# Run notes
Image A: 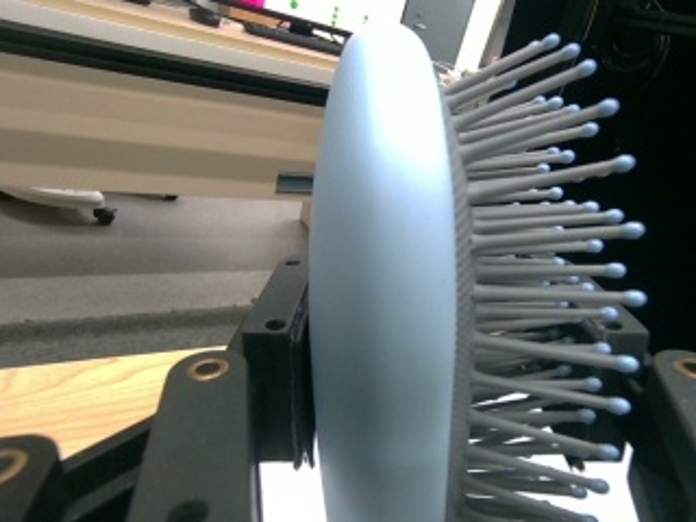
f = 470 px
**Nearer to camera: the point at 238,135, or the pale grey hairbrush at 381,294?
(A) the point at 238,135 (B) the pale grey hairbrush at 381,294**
(B) the pale grey hairbrush at 381,294

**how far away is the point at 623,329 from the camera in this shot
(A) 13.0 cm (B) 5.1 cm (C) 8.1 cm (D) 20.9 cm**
(C) 8.1 cm

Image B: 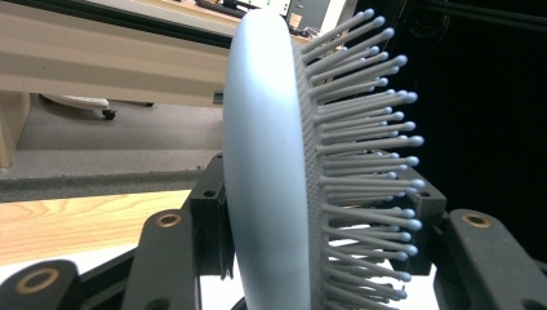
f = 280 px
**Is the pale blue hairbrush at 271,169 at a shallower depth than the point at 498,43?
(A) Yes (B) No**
(A) Yes

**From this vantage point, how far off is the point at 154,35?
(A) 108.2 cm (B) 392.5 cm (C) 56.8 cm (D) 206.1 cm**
(A) 108.2 cm

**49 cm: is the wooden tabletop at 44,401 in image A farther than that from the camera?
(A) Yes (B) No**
(B) No

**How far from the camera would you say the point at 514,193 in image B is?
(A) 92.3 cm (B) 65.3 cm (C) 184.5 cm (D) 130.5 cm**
(A) 92.3 cm

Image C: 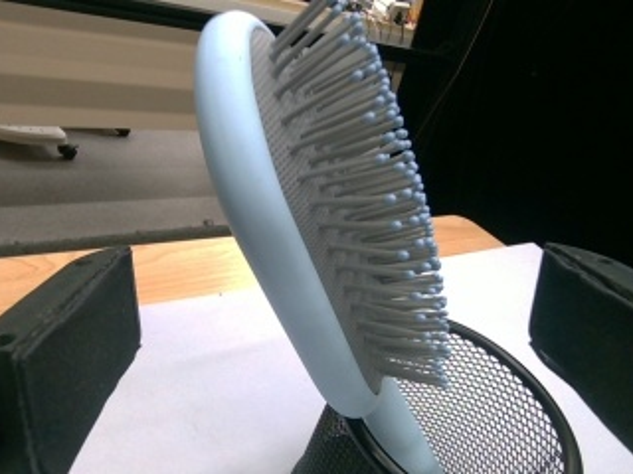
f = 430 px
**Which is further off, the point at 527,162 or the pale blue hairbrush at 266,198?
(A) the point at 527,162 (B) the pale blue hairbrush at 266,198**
(A) the point at 527,162

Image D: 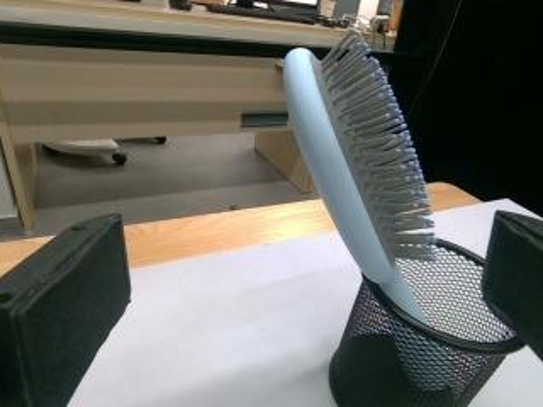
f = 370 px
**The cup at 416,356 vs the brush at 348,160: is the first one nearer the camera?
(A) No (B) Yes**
(A) No

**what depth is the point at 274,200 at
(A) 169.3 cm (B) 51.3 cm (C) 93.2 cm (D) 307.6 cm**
(A) 169.3 cm

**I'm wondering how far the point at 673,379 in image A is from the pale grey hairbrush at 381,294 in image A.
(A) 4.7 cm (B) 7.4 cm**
(A) 4.7 cm

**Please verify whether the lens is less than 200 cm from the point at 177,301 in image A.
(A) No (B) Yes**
(B) Yes

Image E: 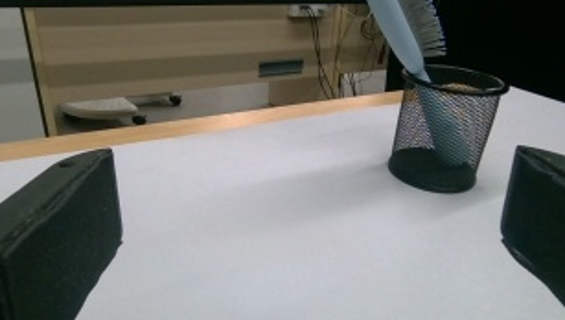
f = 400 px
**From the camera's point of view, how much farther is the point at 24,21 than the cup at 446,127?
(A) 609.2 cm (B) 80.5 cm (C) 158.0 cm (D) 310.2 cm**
(B) 80.5 cm

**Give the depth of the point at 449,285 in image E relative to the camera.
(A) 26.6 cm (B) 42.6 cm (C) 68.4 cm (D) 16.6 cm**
(A) 26.6 cm

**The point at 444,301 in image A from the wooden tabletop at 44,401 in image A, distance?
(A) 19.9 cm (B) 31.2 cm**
(B) 31.2 cm

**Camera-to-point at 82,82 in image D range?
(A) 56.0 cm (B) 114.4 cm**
(B) 114.4 cm

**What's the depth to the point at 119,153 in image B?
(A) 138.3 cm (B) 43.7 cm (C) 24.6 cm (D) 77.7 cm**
(A) 138.3 cm

